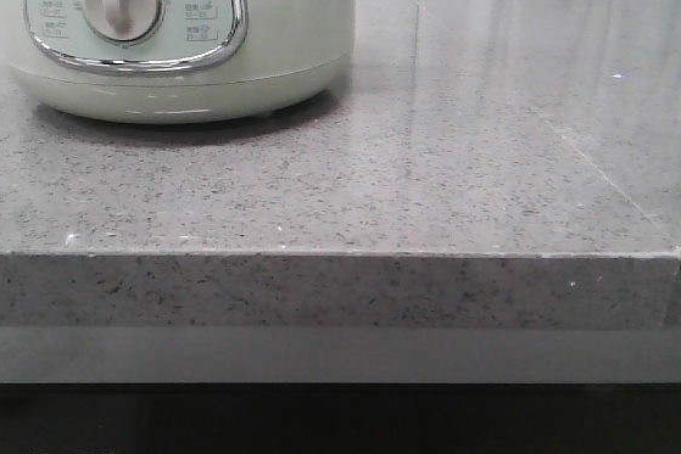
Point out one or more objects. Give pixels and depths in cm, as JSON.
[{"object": "pale green electric cooking pot", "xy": [115, 11], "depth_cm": 29.6}]
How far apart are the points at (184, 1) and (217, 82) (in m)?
0.048
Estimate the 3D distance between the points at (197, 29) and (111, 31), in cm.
4.4
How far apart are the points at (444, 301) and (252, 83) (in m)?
0.161
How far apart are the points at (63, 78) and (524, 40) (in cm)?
69.6
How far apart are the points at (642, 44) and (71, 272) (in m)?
0.870
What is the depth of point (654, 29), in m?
0.848
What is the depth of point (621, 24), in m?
0.841
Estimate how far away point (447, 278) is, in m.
0.255
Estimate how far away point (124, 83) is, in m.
0.330
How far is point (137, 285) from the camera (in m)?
0.258
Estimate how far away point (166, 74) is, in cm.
33.0
